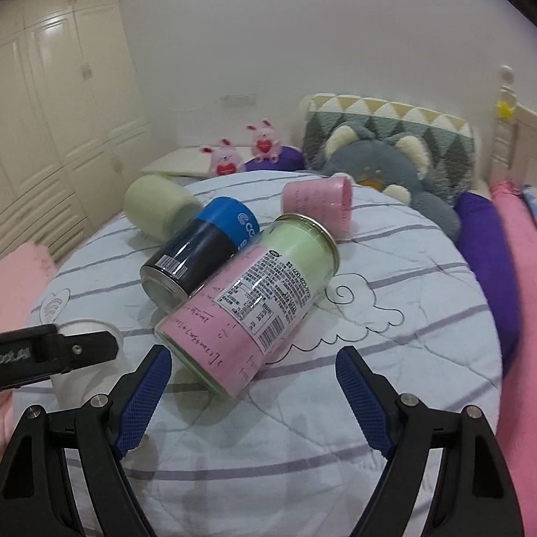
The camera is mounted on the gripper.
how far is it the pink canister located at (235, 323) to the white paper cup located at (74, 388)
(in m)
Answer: roughly 0.113 metres
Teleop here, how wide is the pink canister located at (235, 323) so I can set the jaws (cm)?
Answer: Something like 5.8 centimetres.
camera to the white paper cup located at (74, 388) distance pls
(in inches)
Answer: Somewhere near 4.8 inches.
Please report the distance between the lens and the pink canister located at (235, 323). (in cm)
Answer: Looks like 13.6 centimetres.
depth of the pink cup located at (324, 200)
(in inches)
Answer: Estimated at 9.1 inches.
